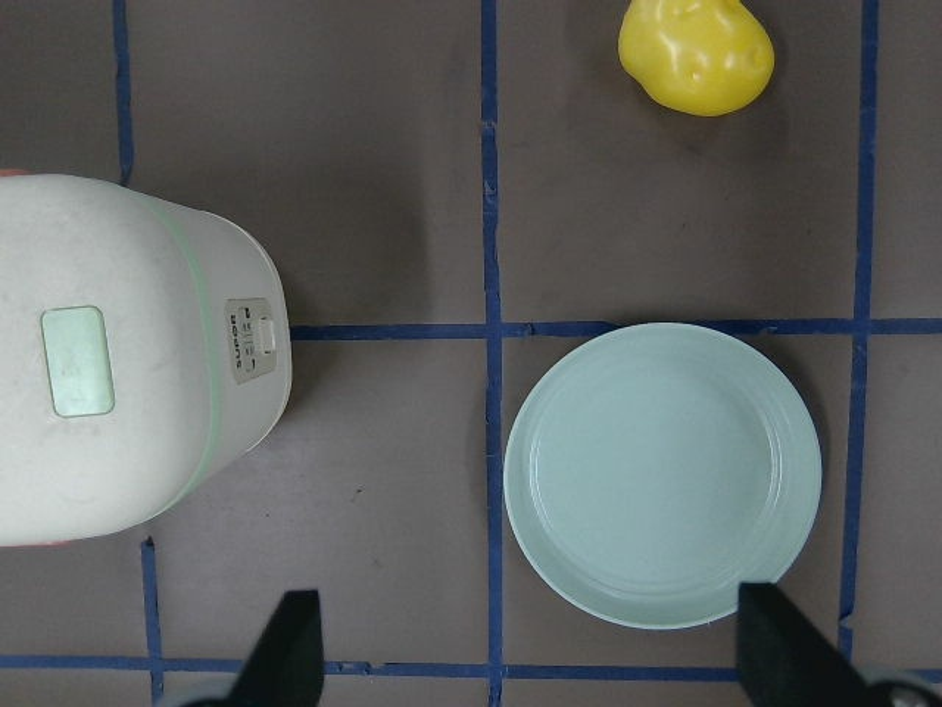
1. gripper has to go right for the green button @ column 74, row 332?
(A) Yes
(B) No
(B)
2. How far should I advance the hand so its fingertips are level with the green button @ column 74, row 332?
(A) 0.212 meters
(B) 0.354 meters
(C) 0.127 meters
(D) 0.592 meters
(C)
3. Which vertical adjustment, up or down in the camera picture, aims the jaws straight at the green button @ column 74, row 332?
(A) up
(B) down
(A)
